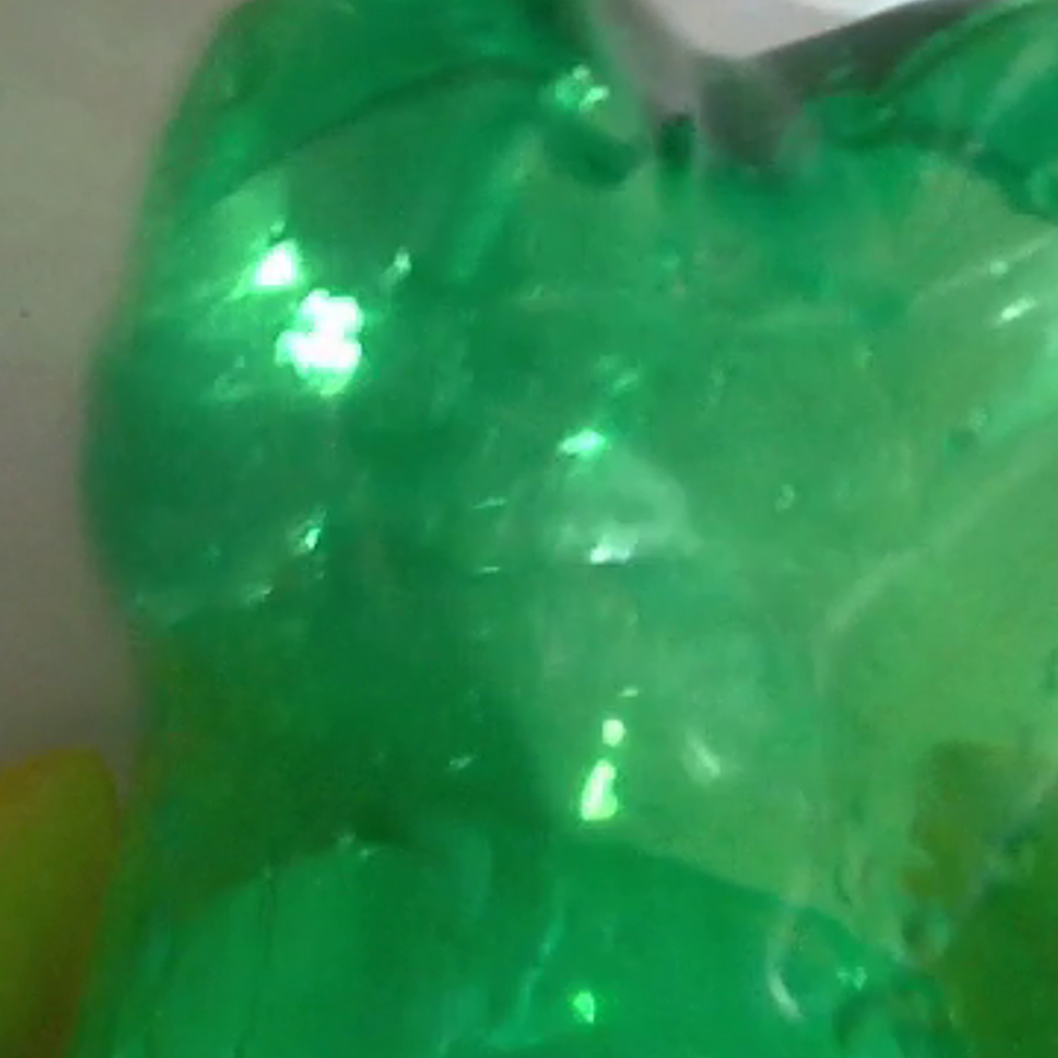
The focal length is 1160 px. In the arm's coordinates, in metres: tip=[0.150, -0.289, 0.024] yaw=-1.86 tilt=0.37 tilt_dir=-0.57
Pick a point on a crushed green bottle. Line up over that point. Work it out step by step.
Crushed green bottle: at (703, 556)
Where the gripper would land: (517, 807)
Offset right in the picture: about 0.009 m
Offset up in the picture: about 0.027 m
Picture right, in the arm's axes = (cos(yaw), sin(yaw)) = (cos(-1.86), sin(-1.86)) = (-0.285, -0.958)
Picture up, in the arm's axes = (-sin(yaw), cos(yaw)) = (0.958, -0.285)
Move = offset right * picture right + offset up * picture up = 0.009 * (-0.285, -0.958) + 0.027 * (0.958, -0.285) = (0.023, -0.016) m
New position = tip + move = (0.150, -0.289) + (0.023, -0.016) = (0.173, -0.305) m
Distance to move = sqrt(0.023^2 + (-0.016)^2) = 0.028 m
Lined up before moving (within 0.02 m)? 0.028 >= 0.02, so no
